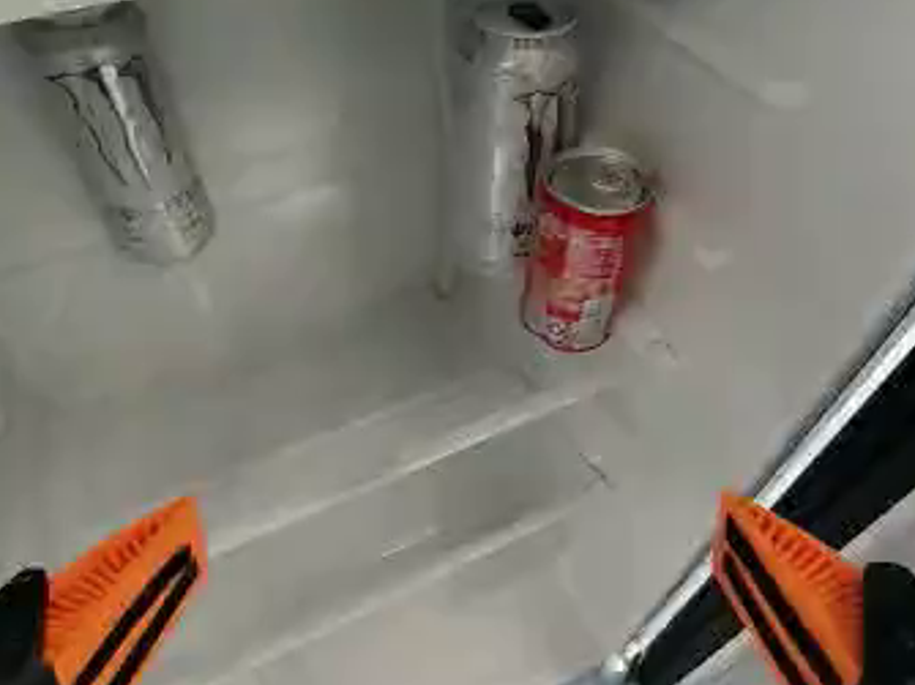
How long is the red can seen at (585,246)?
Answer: 11.1 centimeters
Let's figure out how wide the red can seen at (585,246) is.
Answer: 5.1 centimeters
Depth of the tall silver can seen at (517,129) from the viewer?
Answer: 33.0 centimeters
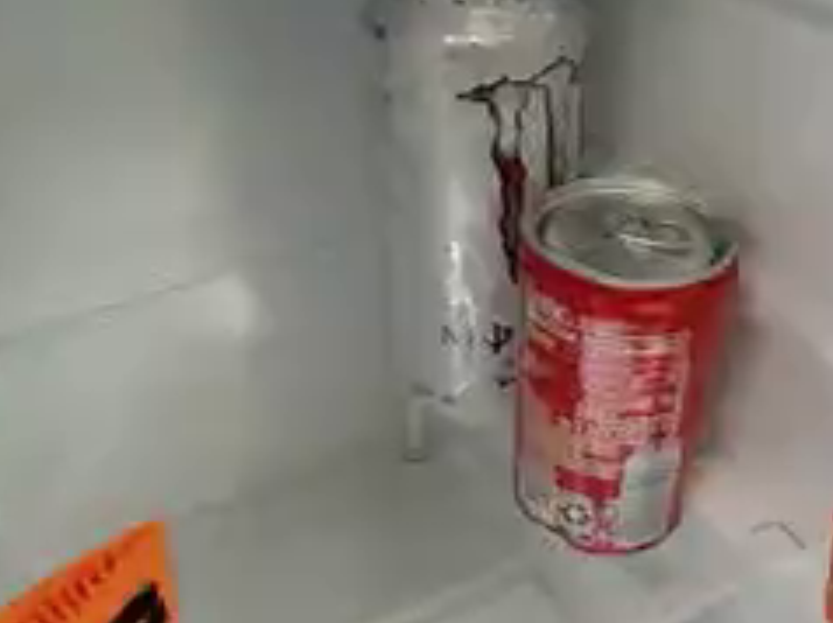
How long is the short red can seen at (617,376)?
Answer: 11.0 centimeters
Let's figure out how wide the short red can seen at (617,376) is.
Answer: 5.4 centimeters
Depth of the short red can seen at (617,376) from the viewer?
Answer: 21.1 centimeters
